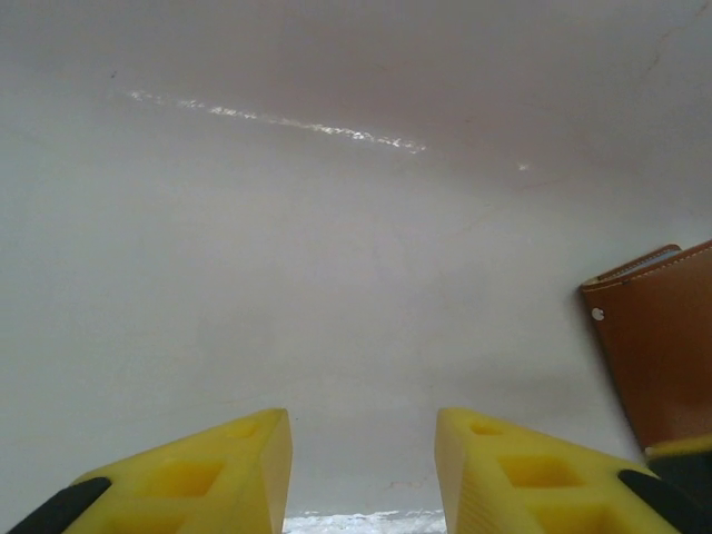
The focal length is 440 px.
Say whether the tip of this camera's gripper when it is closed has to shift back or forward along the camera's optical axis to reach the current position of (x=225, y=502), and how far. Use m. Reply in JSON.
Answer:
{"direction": "back", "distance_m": 0.036}

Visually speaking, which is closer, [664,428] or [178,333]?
[178,333]

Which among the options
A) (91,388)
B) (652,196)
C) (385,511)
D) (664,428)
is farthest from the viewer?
(652,196)

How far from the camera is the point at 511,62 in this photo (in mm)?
237

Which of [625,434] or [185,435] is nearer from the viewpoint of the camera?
[185,435]

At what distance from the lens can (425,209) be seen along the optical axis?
0.692 feet

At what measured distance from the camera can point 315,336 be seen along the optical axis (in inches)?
7.43

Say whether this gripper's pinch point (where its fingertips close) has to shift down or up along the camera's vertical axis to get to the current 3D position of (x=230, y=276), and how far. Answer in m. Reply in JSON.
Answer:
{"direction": "up", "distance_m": 0.031}

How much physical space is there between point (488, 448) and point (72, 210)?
0.18 m

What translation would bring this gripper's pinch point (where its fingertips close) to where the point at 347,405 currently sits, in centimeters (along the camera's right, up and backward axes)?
(-0.5, -2.5, -9.5)

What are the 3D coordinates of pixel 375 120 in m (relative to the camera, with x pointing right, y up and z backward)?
(0.009, 0.070, -0.211)

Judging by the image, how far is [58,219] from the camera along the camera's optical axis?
0.560 ft

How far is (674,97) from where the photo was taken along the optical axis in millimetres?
265

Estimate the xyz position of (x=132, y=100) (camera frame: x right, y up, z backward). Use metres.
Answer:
(-0.095, 0.070, -0.184)

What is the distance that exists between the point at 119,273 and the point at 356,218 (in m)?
0.10

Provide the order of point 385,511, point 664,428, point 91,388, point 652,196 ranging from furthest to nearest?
1. point 652,196
2. point 664,428
3. point 385,511
4. point 91,388

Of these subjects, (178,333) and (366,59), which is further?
(366,59)

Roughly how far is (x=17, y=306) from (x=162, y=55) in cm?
11.9

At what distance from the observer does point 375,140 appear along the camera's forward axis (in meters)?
0.21

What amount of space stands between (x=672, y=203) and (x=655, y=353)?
99 mm

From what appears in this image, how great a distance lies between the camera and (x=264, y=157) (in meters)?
0.20

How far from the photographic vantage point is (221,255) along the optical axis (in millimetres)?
184

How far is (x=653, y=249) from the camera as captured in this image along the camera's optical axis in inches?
9.56

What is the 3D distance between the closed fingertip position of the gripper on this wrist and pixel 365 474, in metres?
0.11

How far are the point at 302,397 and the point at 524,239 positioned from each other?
0.13m

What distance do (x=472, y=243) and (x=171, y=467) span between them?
174 mm

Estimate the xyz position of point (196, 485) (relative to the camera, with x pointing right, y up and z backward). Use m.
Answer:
(-0.027, -0.036, -0.072)
